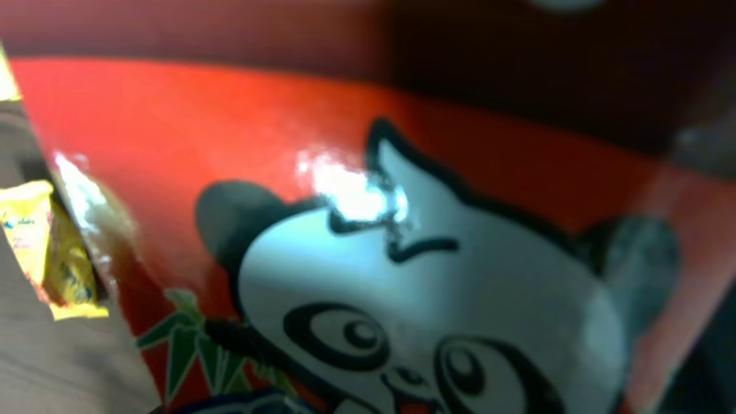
**How far from the camera would you say the point at <242, 331> is? Measure in mm. Roughly is fine. Tell me briefly.**
It's about 67 mm away.

**What's the length of the vector from the point at <242, 331> to the point at <60, 239>? Measure in mm. Roughly is fine. Tell me briefly.**
Close to 308 mm.

**Which has the lower depth value, the point at <55, 231> or the point at <79, 389>? Tell me briefly.**
That would be the point at <55, 231>.

